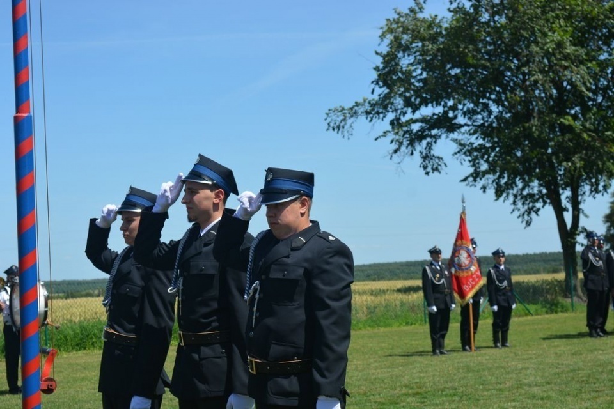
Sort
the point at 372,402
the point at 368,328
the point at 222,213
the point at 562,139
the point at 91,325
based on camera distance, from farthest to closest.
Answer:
1. the point at 562,139
2. the point at 368,328
3. the point at 91,325
4. the point at 372,402
5. the point at 222,213

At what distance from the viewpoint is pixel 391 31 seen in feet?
126

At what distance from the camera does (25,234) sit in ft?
16.5

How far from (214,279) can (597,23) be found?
34474mm

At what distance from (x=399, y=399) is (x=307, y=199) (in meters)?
6.33

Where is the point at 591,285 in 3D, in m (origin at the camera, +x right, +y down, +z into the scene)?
(6.16, 1.75, 20.17)

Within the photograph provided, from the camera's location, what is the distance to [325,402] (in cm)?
488

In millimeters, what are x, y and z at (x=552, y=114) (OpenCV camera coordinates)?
(9761, -3592, 36938)

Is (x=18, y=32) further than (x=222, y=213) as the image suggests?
No

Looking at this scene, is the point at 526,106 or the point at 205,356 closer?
the point at 205,356

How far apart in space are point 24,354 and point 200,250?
1429mm

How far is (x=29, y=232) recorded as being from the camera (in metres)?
5.05

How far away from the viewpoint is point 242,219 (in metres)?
5.95

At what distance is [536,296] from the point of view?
1373 inches

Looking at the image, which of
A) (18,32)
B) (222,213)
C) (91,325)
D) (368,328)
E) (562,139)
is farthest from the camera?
(562,139)

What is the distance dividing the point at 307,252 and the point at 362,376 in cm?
951

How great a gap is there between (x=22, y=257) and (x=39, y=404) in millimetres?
851

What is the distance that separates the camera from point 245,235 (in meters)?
6.03

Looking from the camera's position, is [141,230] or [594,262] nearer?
[141,230]

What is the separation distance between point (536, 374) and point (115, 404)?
7.94 metres

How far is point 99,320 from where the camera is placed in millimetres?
25000

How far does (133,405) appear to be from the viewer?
21.2 feet

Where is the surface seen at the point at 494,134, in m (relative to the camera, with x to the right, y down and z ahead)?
(7.47, -2.79, 37.03)
